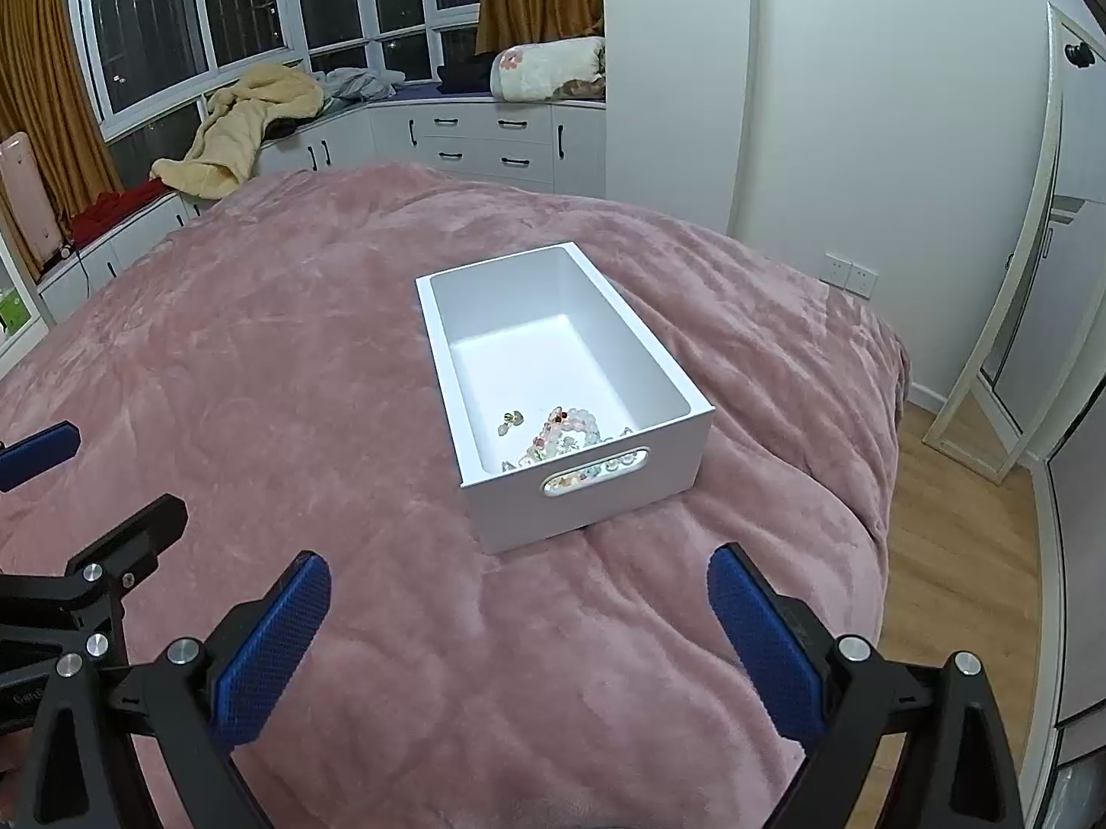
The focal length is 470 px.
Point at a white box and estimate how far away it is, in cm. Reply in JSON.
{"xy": [530, 334], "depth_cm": 55.6}
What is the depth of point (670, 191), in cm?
113.9
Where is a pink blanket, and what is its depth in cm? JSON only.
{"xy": [472, 701], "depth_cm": 27.2}
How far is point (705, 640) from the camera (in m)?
0.28
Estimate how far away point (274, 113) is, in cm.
156.8
